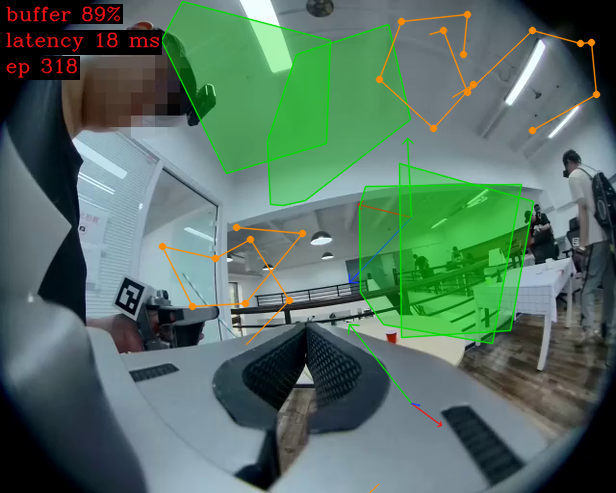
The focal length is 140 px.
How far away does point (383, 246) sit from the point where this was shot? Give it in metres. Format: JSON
{"result_m": 6.65}
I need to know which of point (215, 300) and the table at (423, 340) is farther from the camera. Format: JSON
{"result": "point (215, 300)"}
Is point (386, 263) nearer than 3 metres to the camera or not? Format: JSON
{"result": false}
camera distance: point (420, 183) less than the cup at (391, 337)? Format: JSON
{"result": false}
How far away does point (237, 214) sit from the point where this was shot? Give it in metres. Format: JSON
{"result_m": 1.86}
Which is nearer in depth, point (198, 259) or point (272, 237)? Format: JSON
{"result": "point (198, 259)"}
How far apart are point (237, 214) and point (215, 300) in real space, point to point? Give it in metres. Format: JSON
{"result_m": 1.15}
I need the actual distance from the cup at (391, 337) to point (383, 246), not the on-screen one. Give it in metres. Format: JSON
{"result_m": 6.83}
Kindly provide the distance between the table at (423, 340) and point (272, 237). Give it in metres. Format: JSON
{"result_m": 5.54}
